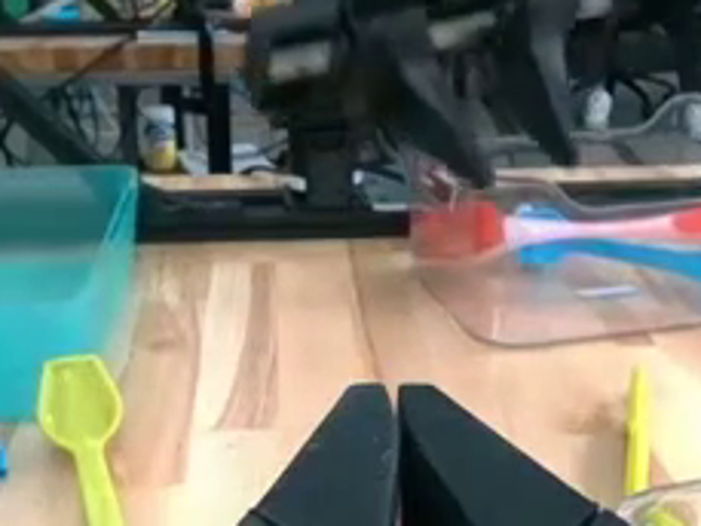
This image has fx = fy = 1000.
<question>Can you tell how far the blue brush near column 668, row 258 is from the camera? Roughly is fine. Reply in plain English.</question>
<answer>The camera is 59 centimeters from the blue brush near column 668, row 258.</answer>
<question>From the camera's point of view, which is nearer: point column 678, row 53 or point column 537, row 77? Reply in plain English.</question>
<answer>Point column 537, row 77 is closer.</answer>
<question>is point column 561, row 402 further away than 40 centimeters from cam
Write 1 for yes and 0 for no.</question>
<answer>1</answer>
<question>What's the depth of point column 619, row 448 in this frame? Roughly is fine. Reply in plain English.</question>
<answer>Roughly 48 centimeters.</answer>
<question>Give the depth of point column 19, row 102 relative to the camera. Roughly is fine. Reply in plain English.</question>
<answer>71 centimeters from the camera.</answer>
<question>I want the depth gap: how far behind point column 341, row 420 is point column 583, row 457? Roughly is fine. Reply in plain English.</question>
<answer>Point column 583, row 457 is farther by 37 centimeters.</answer>
